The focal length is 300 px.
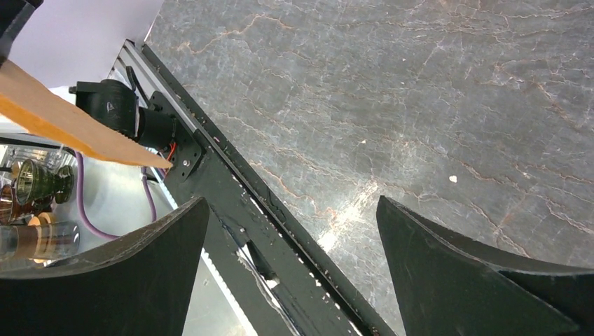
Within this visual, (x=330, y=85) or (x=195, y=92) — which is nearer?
(x=330, y=85)

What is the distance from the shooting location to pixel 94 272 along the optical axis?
2.57 inches

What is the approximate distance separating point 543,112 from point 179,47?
21.76 inches

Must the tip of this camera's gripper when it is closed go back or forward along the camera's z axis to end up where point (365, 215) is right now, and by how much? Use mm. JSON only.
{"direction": "forward", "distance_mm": 175}

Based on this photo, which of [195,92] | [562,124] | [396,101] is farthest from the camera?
[195,92]

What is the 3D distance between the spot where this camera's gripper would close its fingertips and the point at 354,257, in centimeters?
20.4

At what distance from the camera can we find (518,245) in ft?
0.818

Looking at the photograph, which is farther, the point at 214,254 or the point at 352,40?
the point at 214,254

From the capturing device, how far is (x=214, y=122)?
47.7 centimetres

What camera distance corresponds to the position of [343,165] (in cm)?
34.6

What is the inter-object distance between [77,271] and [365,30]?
36.4 centimetres

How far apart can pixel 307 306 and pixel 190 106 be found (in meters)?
0.374

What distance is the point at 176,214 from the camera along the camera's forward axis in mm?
116

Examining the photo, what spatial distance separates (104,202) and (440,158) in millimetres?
648

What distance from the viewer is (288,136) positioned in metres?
0.394

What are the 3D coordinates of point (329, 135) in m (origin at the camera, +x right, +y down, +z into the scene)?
(0.040, -0.039, 0.361)

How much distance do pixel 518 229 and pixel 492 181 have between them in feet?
0.145

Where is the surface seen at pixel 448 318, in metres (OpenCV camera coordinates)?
(0.041, 0.041, 0.081)

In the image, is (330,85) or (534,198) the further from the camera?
(330,85)

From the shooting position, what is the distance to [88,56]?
648mm

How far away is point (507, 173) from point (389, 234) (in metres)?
0.195

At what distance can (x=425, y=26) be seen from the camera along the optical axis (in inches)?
12.35

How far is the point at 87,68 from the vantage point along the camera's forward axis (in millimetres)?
662

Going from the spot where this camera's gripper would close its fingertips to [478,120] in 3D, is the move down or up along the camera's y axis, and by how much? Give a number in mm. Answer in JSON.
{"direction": "up", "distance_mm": 62}

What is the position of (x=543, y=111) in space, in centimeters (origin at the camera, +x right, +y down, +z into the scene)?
(20.8, -4.8, 25.1)

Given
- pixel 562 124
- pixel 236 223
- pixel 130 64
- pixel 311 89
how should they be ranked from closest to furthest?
pixel 562 124
pixel 311 89
pixel 236 223
pixel 130 64

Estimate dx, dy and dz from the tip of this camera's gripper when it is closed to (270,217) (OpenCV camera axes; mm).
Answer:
(-31, 46, 247)
